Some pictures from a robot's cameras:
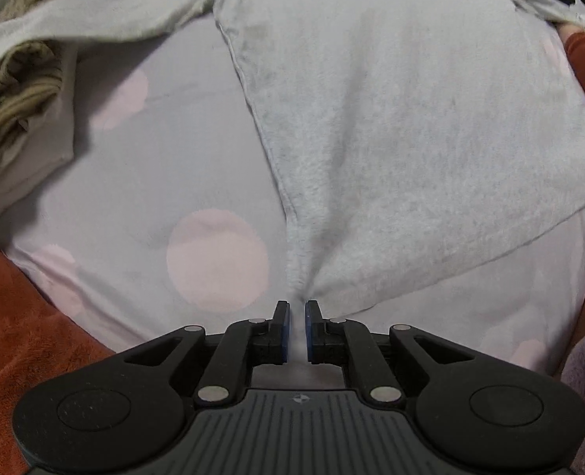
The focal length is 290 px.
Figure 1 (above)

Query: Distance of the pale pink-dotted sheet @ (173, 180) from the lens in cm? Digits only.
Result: 19.9
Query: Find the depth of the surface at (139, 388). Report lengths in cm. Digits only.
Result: 5.6
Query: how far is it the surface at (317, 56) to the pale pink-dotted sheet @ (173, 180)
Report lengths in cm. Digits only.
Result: 15.9
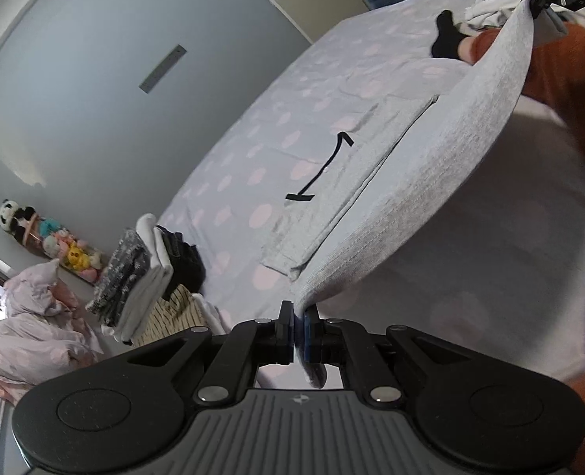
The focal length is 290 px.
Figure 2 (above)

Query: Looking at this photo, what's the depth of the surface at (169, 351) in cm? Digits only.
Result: 8.2
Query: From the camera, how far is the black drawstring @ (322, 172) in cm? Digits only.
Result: 58.0
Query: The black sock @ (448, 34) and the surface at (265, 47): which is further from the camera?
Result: surface at (265, 47)
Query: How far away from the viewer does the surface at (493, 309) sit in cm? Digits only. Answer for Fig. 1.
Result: 18.4
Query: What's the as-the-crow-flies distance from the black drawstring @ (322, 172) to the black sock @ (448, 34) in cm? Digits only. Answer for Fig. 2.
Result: 47.8
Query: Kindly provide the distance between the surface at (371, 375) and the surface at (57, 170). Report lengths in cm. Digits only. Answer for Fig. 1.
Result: 29.1
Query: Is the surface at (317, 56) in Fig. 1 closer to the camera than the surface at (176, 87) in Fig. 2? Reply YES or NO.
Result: YES
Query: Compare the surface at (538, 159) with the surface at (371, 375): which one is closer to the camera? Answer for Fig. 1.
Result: surface at (371, 375)
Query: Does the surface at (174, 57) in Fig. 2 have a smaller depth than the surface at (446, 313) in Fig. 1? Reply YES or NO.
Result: NO
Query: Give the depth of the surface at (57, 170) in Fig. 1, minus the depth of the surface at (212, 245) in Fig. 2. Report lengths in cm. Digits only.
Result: -54.0
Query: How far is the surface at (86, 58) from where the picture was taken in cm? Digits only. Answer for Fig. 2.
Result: 136.6
